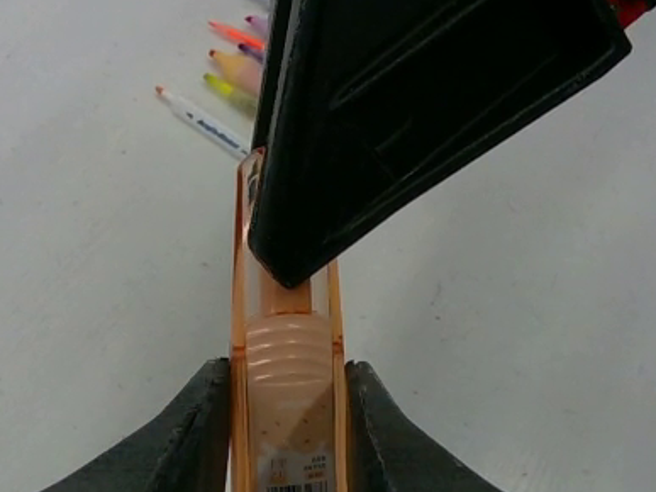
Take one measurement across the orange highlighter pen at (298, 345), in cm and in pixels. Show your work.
Actual size ≈ 2.3 cm
Edges: (231, 345), (341, 345)
Size in pixels = 341 − 231 = 110 px
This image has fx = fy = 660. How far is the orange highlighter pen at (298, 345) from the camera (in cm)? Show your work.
Depth = focal length × actual size ÷ size in pixels = 660 × 2.3 ÷ 110 = 13.8 cm
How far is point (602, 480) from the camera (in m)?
0.330
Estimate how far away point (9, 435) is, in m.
0.310
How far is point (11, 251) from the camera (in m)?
0.357
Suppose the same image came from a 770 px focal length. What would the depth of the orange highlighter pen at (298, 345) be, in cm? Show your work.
Depth = focal length × actual size ÷ size in pixels = 770 × 2.3 ÷ 110 = 16.1 cm
